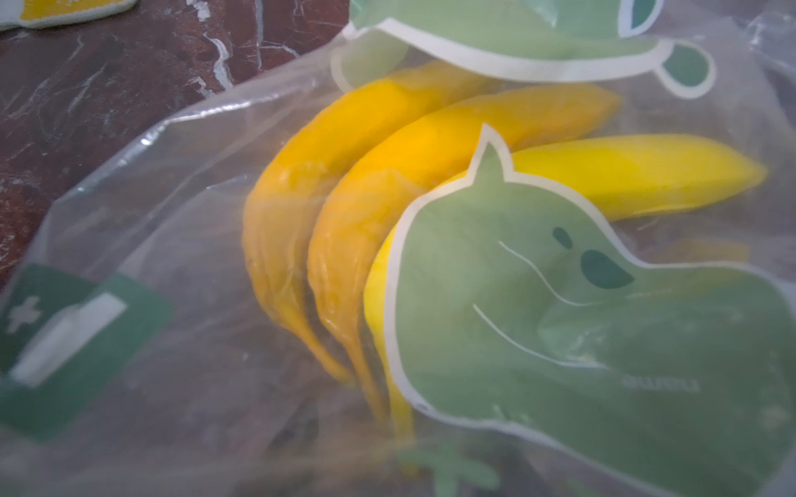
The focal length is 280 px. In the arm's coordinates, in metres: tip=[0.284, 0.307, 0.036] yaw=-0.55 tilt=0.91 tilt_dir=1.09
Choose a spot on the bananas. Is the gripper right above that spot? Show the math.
Bananas: at (431, 162)
Spot straight below the gripper: (396, 406)
Gap right in the image ≈ 0.019 m
Gap up in the image ≈ 0.091 m
Image right, in the arm's axes = (cos(yaw), sin(yaw)) = (cos(-0.55), sin(-0.55)) = (0.853, -0.523)
Image up, in the arm's axes = (-sin(yaw), cos(yaw)) = (0.523, 0.853)
Move = gap right × image right + gap up × image up = 0.019 × (0.853, -0.523) + 0.091 × (0.523, 0.853) = (0.064, 0.068) m
New position = tip + move = (0.284, 0.307) + (0.064, 0.068) = (0.348, 0.375) m
Length of the move = √(0.064² + 0.068²) = 0.093 m
Lined up (within 0.02 m)? 0.093 ≥ 0.02, so no
